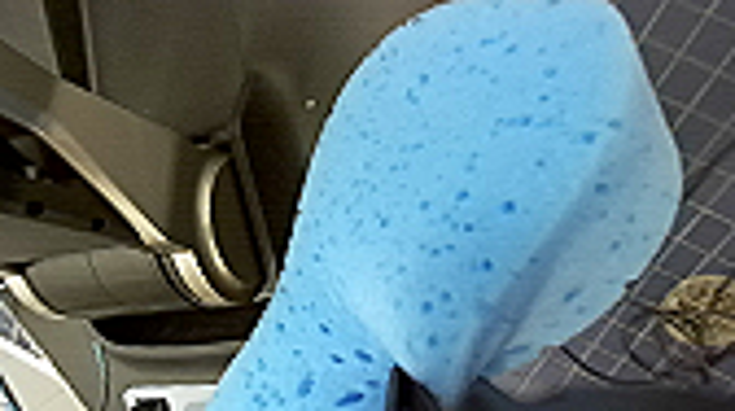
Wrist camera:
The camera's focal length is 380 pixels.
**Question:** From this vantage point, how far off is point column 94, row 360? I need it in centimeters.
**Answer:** approximately 40.7 centimeters

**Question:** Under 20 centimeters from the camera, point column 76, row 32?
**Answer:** no

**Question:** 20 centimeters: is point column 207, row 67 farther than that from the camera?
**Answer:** yes

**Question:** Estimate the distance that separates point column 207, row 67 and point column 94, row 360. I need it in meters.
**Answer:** approximately 0.332 meters

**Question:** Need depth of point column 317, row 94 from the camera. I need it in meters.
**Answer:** approximately 0.310 meters

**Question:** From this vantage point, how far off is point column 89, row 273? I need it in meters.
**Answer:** approximately 0.279 meters

